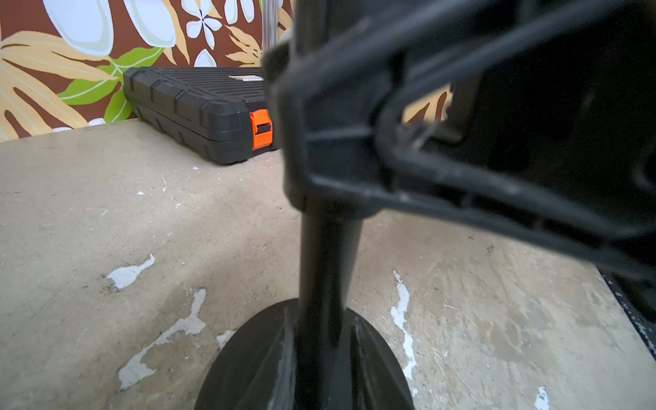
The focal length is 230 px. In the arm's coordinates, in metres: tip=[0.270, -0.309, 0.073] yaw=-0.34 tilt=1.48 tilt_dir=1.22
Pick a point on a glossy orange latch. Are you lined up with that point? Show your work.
Glossy orange latch: at (263, 130)
Spot straight below the gripper: (314, 401)
Gap right in the image: about -0.091 m
Gap up in the image: about 0.280 m
Image right, in the arm's axes = (cos(yaw), sin(yaw)) = (cos(-0.34), sin(-0.34)) = (0.943, -0.333)
Image up, in the arm's axes = (-sin(yaw), cos(yaw)) = (0.333, 0.943)
Move = gap right * image right + gap up * image up = -0.091 * (0.943, -0.333) + 0.280 * (0.333, 0.943) = (0.007, 0.294) m
Goal = tip + move = (0.270, -0.309) + (0.007, 0.294) = (0.277, -0.015) m
Length of the move = sqrt(0.007^2 + 0.294^2) = 0.294 m
Lined up (within 0.02 m)? 0.294 >= 0.02, so no
